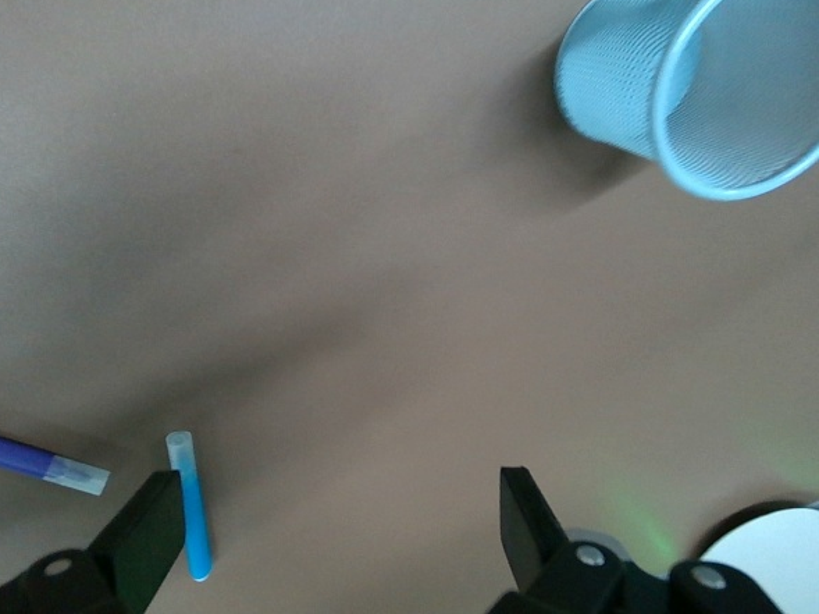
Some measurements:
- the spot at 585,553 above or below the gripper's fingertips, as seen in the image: below
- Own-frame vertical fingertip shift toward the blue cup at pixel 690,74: up
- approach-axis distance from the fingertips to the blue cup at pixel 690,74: 13.0 cm
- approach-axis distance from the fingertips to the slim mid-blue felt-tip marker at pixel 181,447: 17.6 cm
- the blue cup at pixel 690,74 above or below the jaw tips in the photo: above
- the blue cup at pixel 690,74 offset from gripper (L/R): 17.5 cm to the right
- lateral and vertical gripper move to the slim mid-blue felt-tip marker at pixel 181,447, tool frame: 11.4 cm to the left, then 6.8 cm down
